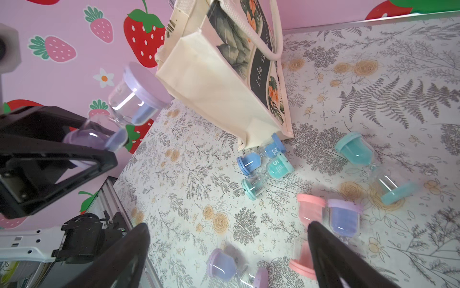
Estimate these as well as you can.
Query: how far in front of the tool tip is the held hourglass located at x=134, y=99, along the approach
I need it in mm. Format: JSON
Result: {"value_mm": 65}
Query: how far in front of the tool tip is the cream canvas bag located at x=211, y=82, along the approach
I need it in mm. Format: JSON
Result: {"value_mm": 209}
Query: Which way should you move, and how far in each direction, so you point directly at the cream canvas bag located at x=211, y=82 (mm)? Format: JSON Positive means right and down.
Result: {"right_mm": -27, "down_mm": -51}
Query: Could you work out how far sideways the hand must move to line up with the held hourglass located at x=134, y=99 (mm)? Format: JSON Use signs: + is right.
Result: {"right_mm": -75}
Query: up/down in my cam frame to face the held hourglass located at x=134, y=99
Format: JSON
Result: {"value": "up"}
